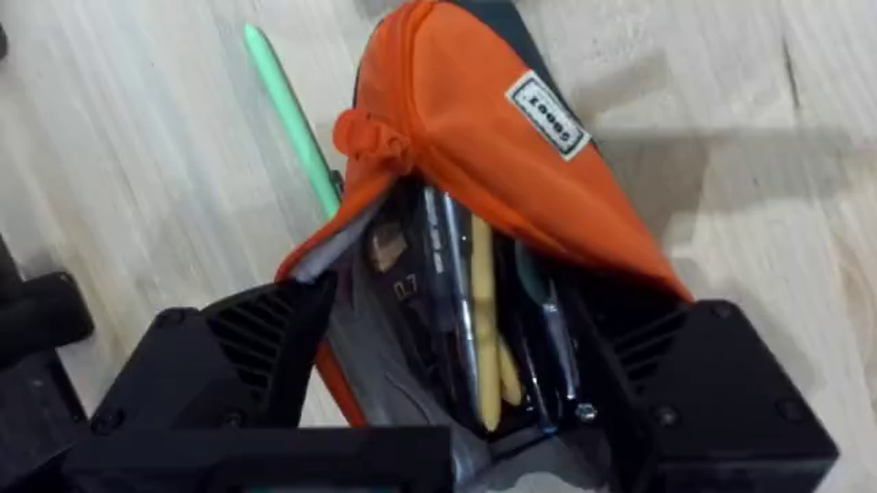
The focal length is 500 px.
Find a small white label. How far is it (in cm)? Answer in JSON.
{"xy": [530, 96], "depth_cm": 19.4}
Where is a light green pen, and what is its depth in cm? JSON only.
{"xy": [263, 55], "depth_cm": 25.6}
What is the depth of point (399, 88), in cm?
18.3
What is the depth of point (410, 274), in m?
0.238
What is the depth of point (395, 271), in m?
0.240
